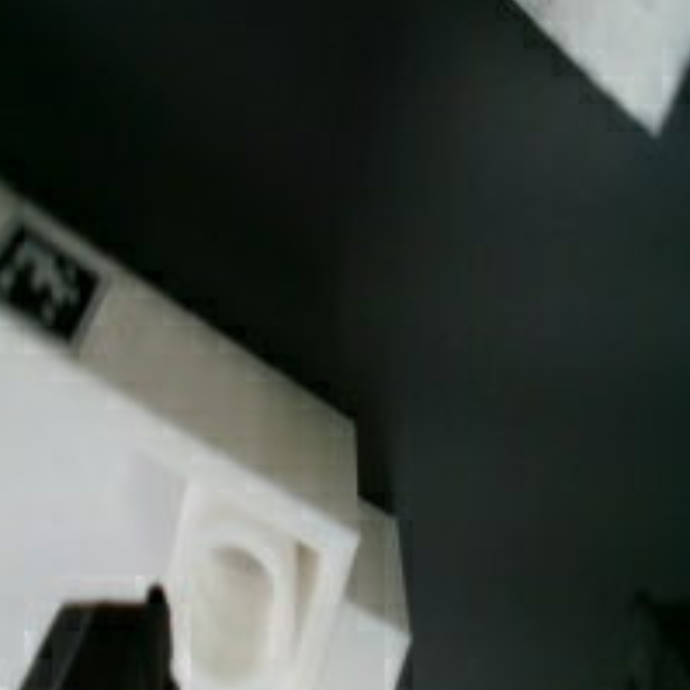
the round socket at pixel 240,608 depth value: 6.0in.
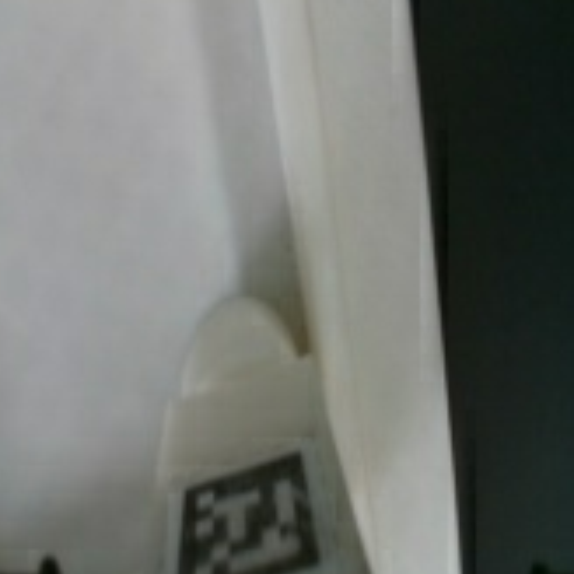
the leg at pixel 246,495 depth value: 3.4in.
